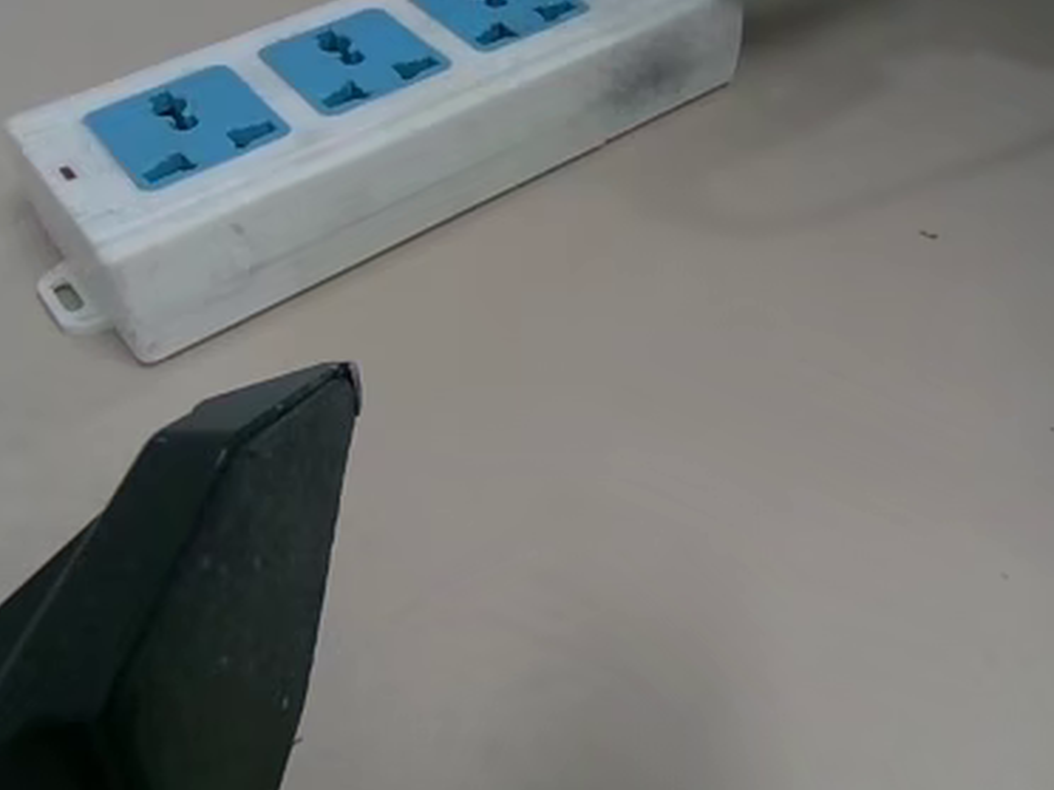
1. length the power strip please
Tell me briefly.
A ruler laid along the power strip would read about 17.2 cm.
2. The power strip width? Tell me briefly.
For the power strip, the width is 6.0 cm.
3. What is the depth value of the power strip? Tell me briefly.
The range from the camera to the power strip is 23.0 cm.
